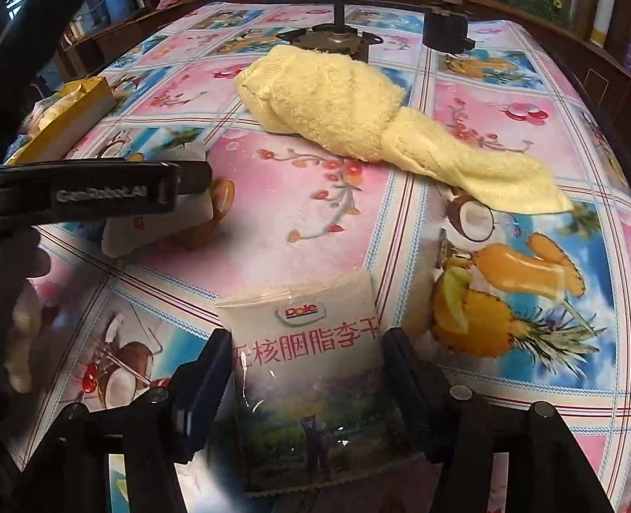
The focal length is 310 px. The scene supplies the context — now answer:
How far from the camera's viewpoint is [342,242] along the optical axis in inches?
6.16

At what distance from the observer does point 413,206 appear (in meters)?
0.166

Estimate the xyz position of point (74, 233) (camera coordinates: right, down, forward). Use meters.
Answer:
(-0.181, -0.017, 0.177)

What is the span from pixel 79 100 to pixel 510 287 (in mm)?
421

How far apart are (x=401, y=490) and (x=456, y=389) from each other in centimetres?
5.6

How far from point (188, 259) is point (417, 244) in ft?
0.399

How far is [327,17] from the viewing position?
15.64 inches

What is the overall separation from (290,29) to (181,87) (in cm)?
20.8

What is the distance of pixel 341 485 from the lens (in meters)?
0.096

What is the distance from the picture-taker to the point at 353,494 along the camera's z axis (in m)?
0.093

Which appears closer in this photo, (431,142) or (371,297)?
(371,297)

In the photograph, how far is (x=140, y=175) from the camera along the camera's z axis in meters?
0.102

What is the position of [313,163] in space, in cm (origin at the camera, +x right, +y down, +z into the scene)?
(-0.1, -6.0, 19.0)

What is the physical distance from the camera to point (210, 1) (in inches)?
39.91

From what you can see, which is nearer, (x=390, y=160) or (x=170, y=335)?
(x=170, y=335)

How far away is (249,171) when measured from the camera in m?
0.190

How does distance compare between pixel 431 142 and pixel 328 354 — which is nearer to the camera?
pixel 328 354

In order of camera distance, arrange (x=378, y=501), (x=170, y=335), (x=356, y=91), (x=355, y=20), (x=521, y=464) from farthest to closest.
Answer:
(x=355, y=20)
(x=356, y=91)
(x=170, y=335)
(x=378, y=501)
(x=521, y=464)

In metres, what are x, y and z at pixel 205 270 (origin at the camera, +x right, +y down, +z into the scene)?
(-0.057, 0.007, 0.153)

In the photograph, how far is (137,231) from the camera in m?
0.154

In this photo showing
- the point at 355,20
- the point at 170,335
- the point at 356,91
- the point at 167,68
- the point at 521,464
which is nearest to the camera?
the point at 521,464

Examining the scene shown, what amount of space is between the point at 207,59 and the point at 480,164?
14.12 inches

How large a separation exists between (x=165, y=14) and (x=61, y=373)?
167.8cm
